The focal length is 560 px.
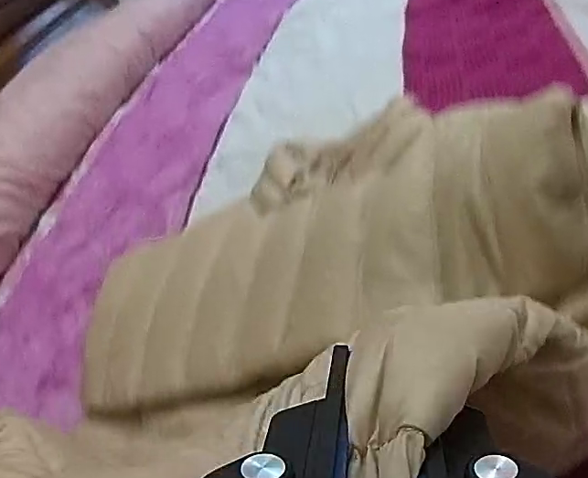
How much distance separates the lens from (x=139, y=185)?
830mm

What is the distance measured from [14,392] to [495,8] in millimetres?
741

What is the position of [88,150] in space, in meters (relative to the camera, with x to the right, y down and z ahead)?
(-0.453, -0.188, 1.150)

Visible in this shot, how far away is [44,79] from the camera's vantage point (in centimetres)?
114.5

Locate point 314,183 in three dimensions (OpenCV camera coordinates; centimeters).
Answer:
(1.7, -4.8, 48.0)

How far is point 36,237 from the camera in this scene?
97.2cm

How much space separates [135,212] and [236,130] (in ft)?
0.60

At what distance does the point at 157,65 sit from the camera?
4.558ft

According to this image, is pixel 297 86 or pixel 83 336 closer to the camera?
pixel 83 336

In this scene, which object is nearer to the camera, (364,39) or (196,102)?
(364,39)

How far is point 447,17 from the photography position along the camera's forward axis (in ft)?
2.07

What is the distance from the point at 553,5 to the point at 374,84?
0.22 meters

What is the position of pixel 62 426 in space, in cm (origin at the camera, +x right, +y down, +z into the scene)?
(-23.1, 18.1, 49.3)

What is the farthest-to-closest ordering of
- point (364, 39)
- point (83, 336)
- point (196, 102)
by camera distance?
point (196, 102) → point (364, 39) → point (83, 336)

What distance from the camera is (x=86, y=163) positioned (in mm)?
1093

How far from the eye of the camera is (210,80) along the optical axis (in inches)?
39.29

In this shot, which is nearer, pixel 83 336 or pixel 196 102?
pixel 83 336

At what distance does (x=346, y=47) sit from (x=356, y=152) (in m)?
0.33

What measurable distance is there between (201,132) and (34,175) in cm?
41.3

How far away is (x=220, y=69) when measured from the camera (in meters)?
1.02

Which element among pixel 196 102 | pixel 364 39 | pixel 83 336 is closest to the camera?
pixel 83 336

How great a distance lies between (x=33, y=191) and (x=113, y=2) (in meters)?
1.31

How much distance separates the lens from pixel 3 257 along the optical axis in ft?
3.05
